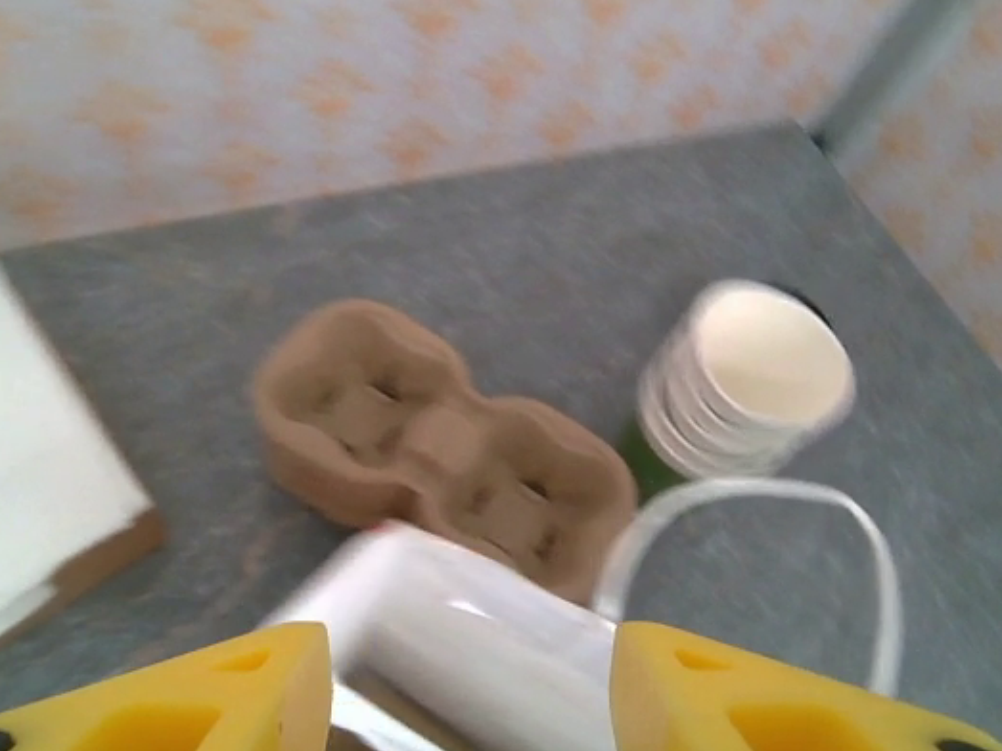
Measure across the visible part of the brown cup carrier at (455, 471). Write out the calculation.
Physical span ≈ 20.7 cm
Edge pixels: (271, 356), (600, 563)
Apparent span = √((600 - 271)² + (563 - 356)²) = 389 px
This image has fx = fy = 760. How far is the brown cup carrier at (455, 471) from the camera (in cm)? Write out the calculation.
Depth = focal length · physical span / apparent span = 760 · 20.7 / 389 = 40.4 cm
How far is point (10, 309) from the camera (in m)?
0.449
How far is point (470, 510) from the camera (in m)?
0.429
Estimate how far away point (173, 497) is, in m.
0.470
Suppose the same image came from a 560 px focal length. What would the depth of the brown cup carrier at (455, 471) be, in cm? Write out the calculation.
Depth = focal length · physical span / apparent span = 560 · 20.7 / 389 = 29.8 cm
